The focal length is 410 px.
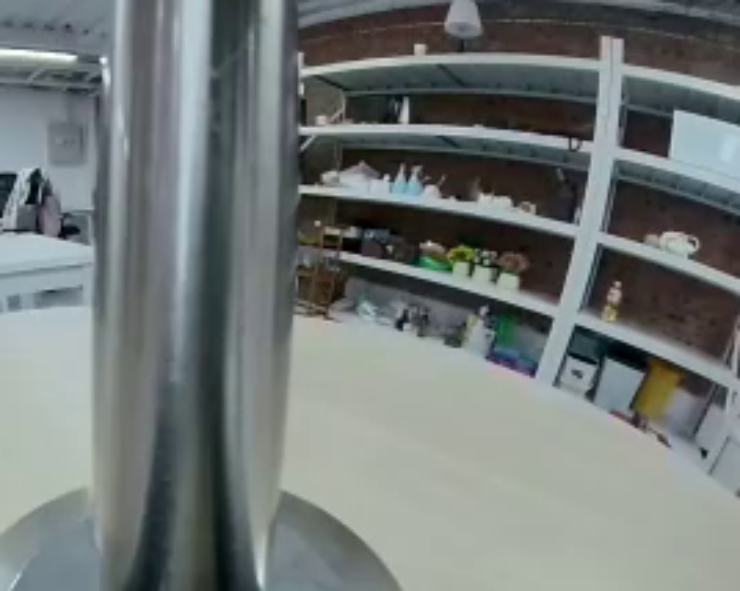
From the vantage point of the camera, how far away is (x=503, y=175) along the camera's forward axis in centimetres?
309.0

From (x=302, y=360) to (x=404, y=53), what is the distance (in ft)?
11.934

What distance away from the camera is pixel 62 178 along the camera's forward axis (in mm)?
4483

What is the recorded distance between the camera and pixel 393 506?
0.209 m

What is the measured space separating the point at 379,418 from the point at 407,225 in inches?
125.40

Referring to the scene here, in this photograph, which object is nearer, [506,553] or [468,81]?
[506,553]

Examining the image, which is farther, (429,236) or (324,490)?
(429,236)

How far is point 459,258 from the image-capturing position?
115.55 inches

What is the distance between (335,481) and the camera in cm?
21.8

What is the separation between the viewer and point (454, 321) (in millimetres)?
3087

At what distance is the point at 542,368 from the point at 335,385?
231.5 cm

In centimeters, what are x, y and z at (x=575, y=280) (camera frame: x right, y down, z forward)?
(108.1, -11.1, 233.8)

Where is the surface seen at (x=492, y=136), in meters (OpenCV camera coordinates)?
(0.705, -0.885, 2.512)

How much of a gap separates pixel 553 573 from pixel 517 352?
2.768 metres

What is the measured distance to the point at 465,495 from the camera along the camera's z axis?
9.27 inches

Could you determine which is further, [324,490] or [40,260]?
[40,260]

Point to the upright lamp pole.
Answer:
(189, 216)

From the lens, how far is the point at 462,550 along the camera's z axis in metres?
0.187
